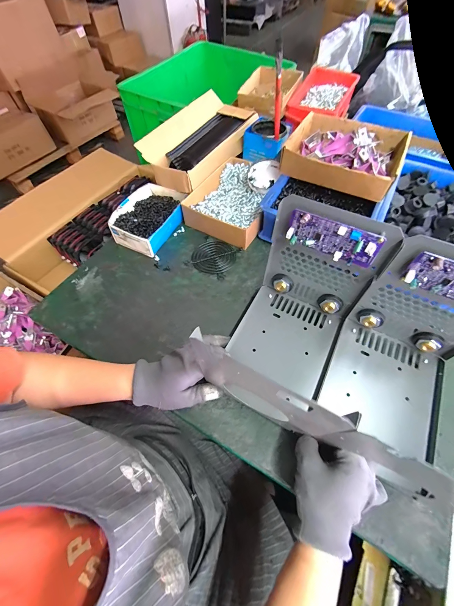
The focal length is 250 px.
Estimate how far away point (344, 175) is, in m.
0.496
